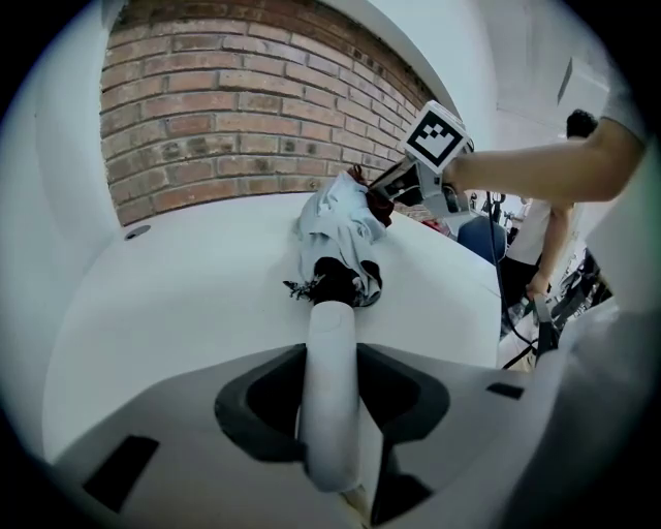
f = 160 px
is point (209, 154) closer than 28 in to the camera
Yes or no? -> Yes.
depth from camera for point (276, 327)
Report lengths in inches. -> About 5.3 in.
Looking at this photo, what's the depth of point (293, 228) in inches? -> About 11.5 in.
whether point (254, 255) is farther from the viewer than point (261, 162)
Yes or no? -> No.
